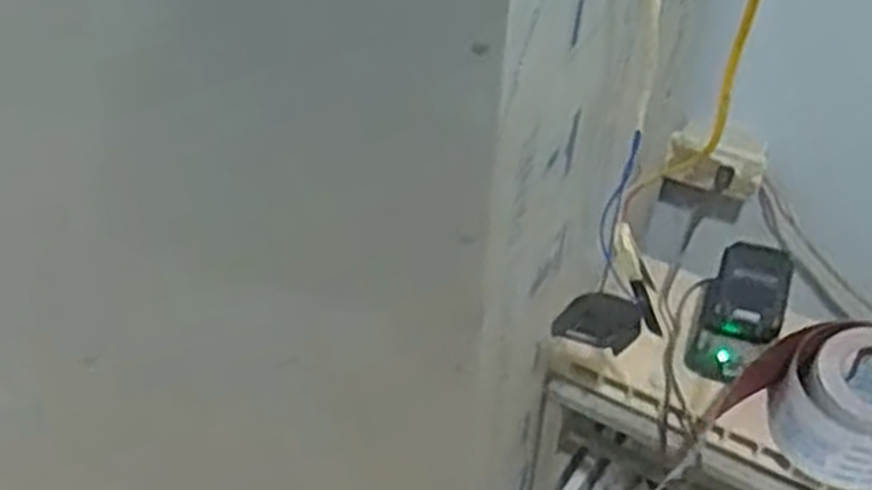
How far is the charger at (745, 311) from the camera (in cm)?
107.9
